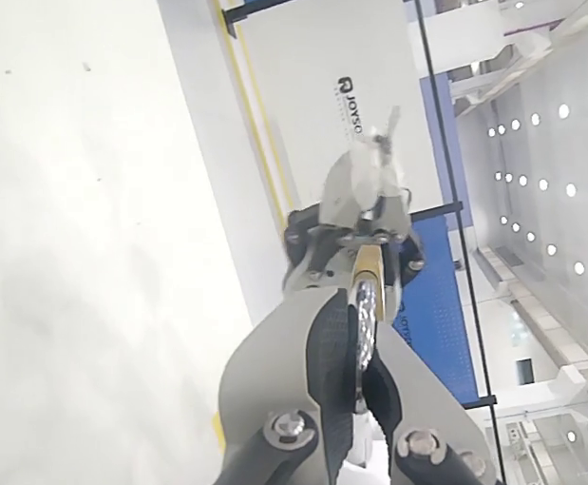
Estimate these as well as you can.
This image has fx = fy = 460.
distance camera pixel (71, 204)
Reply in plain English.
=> Maybe 0.39 meters.
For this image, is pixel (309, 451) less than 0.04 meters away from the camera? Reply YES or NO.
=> NO
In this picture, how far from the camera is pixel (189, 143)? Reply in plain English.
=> It's roughly 0.63 meters from the lens.
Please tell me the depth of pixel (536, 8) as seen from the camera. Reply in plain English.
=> I'd estimate 6.04 meters.
